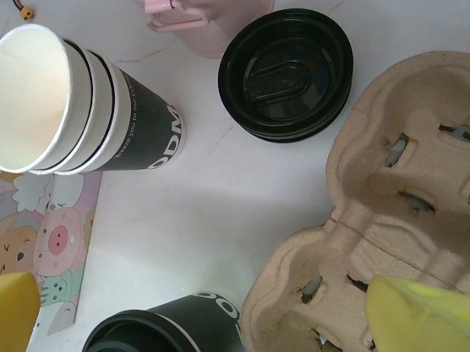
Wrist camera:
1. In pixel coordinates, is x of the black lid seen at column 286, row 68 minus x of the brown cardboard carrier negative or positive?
negative
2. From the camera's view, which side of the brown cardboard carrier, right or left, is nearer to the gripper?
left
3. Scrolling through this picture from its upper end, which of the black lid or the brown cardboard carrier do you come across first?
the black lid
